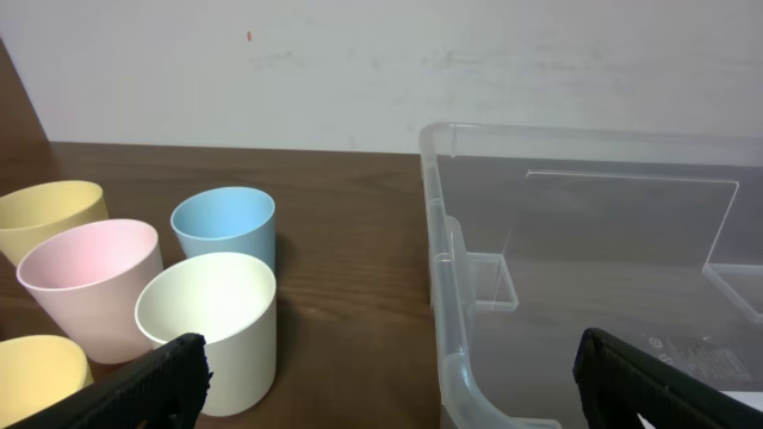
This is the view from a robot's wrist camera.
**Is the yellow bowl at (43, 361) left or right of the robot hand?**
left

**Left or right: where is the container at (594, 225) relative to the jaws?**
right

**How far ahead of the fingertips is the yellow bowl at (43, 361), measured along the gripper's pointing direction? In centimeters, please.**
7.5 centimeters

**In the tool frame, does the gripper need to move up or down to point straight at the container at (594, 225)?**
down

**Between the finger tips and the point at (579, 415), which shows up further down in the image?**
the point at (579, 415)

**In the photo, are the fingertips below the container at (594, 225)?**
yes

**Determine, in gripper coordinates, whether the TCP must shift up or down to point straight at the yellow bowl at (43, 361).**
down

